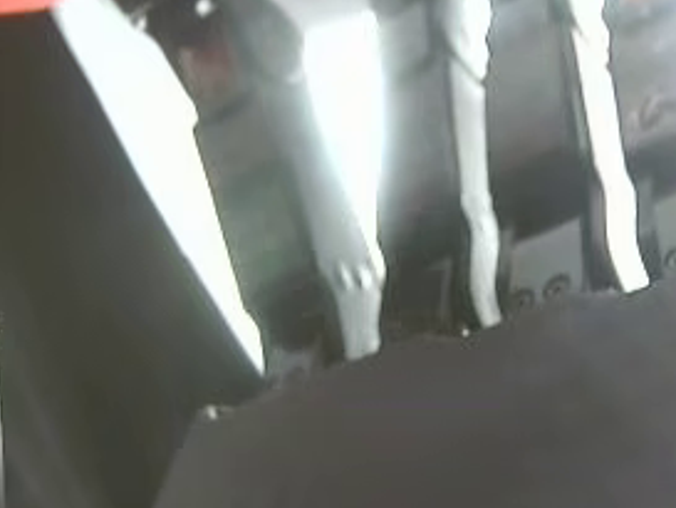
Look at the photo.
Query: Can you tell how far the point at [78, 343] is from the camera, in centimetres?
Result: 80.2 centimetres
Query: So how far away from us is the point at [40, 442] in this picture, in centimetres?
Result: 79.0 centimetres
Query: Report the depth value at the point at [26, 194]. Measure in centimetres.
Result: 81.1 centimetres
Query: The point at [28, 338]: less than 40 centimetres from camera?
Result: No
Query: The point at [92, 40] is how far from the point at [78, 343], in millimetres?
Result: 352 millimetres
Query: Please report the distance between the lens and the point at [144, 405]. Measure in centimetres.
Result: 80.9 centimetres
